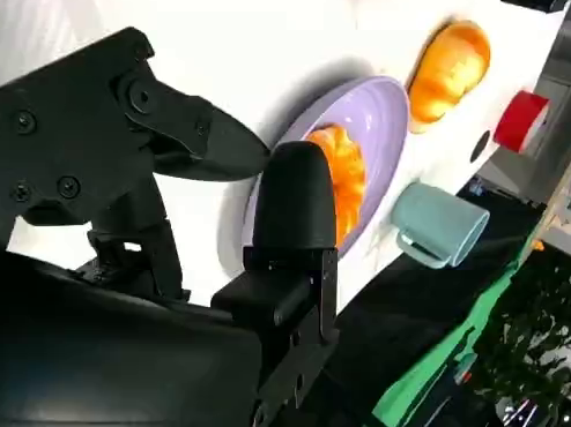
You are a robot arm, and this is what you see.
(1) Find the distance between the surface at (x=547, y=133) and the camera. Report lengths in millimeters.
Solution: 1982 millimeters
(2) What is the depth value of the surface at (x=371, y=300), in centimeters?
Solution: 101.5 centimeters
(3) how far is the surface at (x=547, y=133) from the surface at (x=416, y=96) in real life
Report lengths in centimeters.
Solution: 186.8 centimeters
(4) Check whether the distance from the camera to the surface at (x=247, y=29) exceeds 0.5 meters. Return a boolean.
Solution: False
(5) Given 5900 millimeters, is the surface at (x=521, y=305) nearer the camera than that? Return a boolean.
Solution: True
